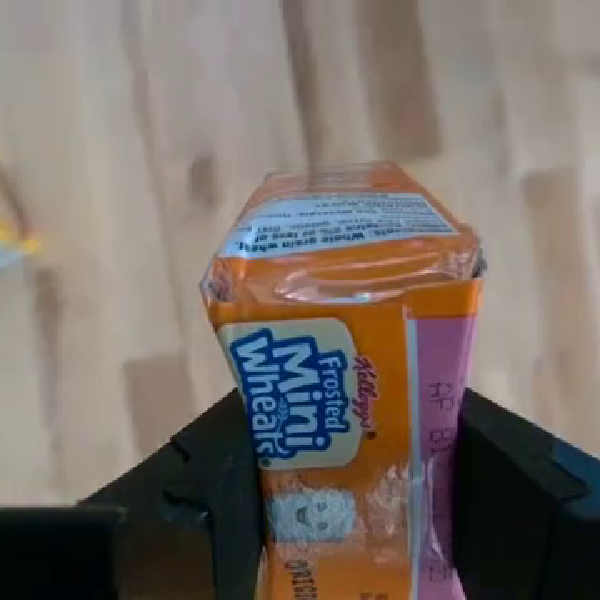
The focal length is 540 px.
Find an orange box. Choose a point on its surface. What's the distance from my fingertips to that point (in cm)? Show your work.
Where the fingertips would meet: at (356, 393), depth ≈ 10.9 cm
Orange box: at (342, 280), depth ≈ 7.5 cm
Ahead = object depth - fingertip depth = 7.5 - 10.9 = -3.4 cm
Right of the fingertips ≈ -0.5 cm
Down from the fingertips ≈ -2.1 cm
Total distance = √(ahead² + right² + down²) = √((-3.4)² + (-0.5)² + (-2.1)²) = 4.0 cm
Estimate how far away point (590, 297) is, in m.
0.343
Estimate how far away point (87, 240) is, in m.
0.333
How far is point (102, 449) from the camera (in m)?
0.329
